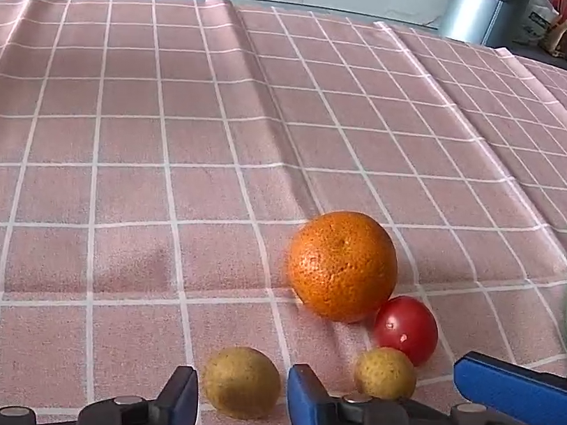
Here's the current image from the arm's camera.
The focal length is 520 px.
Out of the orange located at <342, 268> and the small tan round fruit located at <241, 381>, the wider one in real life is the orange.
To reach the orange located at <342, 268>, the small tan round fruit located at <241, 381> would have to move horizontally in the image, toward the right.
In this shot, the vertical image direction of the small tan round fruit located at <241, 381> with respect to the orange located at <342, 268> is down.
